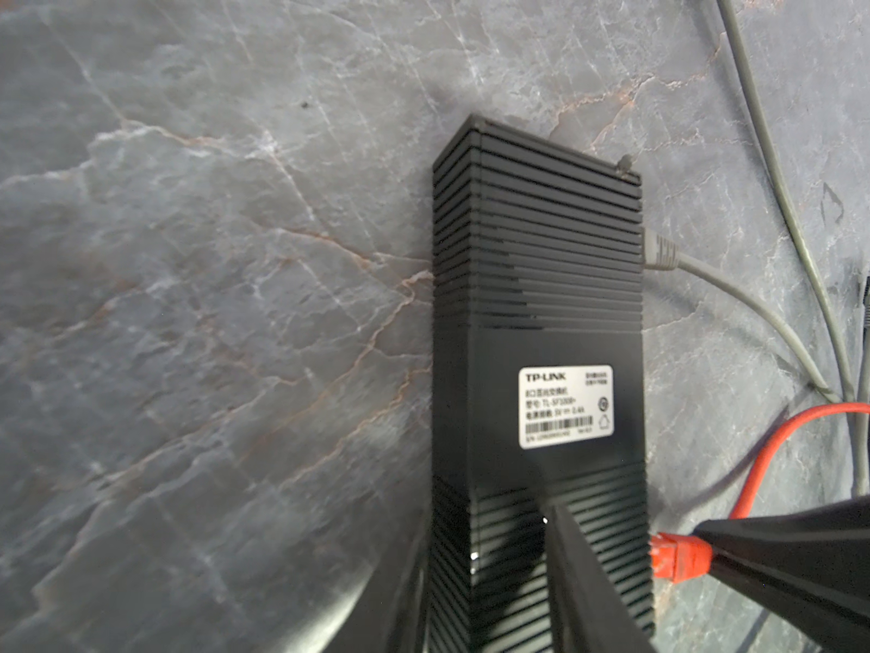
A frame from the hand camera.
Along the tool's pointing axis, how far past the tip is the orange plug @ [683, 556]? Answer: I'd say 2.2 cm.
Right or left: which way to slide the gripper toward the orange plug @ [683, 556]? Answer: Right, no doubt.
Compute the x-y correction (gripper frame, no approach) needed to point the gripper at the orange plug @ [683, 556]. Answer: You'd move 7.5 cm right and 4.5 cm down.
